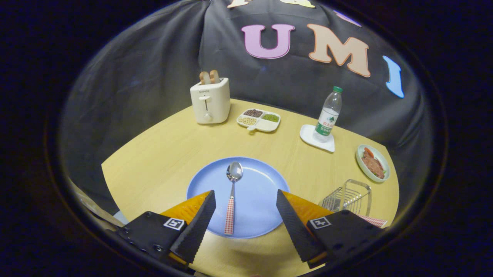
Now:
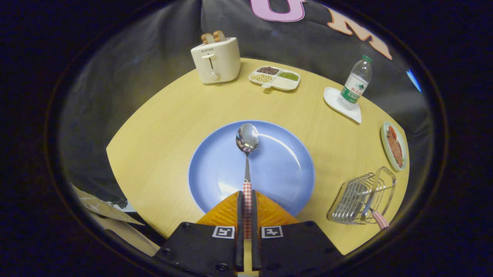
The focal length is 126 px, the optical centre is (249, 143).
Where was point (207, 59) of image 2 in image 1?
[203, 101]
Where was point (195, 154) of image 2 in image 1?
[192, 181]
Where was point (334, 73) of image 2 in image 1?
[312, 108]
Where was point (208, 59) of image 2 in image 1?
[204, 100]
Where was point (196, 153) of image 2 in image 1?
[193, 180]
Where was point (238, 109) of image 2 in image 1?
[227, 147]
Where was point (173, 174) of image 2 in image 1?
[170, 197]
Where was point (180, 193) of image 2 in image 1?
hidden
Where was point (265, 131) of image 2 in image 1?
[249, 165]
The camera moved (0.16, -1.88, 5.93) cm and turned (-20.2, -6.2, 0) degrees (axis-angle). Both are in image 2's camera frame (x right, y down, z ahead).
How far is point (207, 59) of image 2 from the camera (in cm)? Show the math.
Match in image 1: (203, 101)
Lens distortion: too large to triangulate
Estimated depth ≈ 27.7 cm
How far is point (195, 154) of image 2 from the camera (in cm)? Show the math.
Match in image 1: (192, 181)
Lens distortion: too large to triangulate
Estimated depth ≈ 20.6 cm
